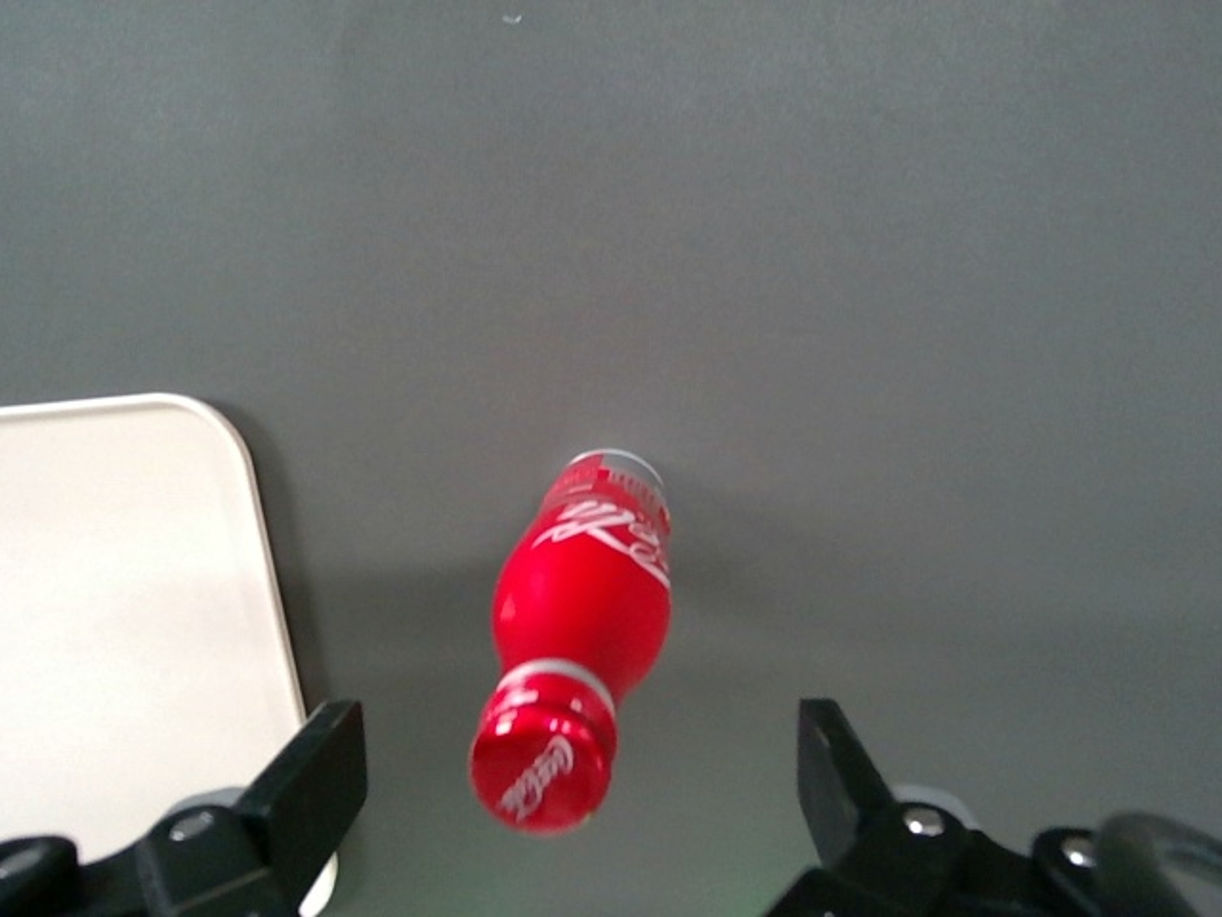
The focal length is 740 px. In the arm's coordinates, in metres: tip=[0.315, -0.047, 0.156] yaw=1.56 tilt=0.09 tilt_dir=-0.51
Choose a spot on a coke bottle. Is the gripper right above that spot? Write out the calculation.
Coke bottle: pixel (583, 587)
Where the gripper would land: (573, 712)
Offset right in the picture ~ -0.001 m
Offset up in the picture ~ 0.014 m
Picture right, in the arm's axes = (cos(yaw), sin(yaw)) = (cos(1.56), sin(1.56)) = (0.011, 1.000)
Picture up, in the arm's axes = (-sin(yaw), cos(yaw)) = (-1.000, 0.011)
Move = offset right * picture right + offset up * picture up = -0.001 * (0.011, 1.000) + 0.014 * (-1.000, 0.011) = (-0.014, -0.001) m
New position = tip + move = (0.315, -0.047) + (-0.014, -0.001) = (0.301, -0.048) m
Distance to move = sqrt((-0.014)**2 + (-0.001)**2) = 0.014 m
Lined up (within 0.02 m)? 0.014 < 0.02, so yes
